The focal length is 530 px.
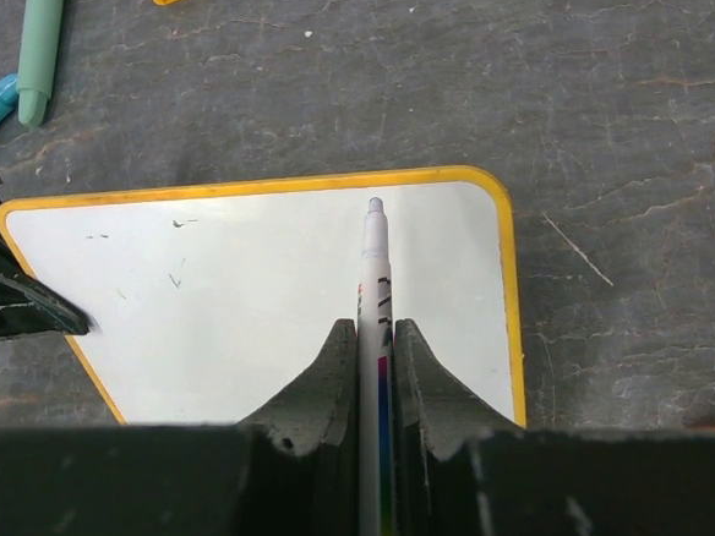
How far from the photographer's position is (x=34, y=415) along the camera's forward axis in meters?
0.50

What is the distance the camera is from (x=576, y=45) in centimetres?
39.2

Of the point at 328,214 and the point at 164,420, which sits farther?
the point at 164,420

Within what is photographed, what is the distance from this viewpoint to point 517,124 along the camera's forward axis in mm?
394

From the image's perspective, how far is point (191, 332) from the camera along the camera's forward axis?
12.73 inches

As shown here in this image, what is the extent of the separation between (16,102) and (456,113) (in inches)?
19.46

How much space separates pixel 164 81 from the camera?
0.54 m

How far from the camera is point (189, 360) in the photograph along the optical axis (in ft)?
1.11

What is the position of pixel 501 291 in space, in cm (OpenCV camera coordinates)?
(6.9, 1.1, 25.0)

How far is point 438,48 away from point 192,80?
245 mm

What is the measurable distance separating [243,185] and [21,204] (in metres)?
0.14

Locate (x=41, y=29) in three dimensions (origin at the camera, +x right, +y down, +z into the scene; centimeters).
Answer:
(-34.3, -25.9, 58.8)

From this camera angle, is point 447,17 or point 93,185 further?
point 93,185

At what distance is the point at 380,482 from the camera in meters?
0.11

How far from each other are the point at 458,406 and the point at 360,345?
40 millimetres

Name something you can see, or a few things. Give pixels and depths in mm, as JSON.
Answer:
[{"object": "white marker", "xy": [372, 274], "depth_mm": 151}]

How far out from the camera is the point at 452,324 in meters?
0.27

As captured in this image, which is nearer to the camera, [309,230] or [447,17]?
[309,230]
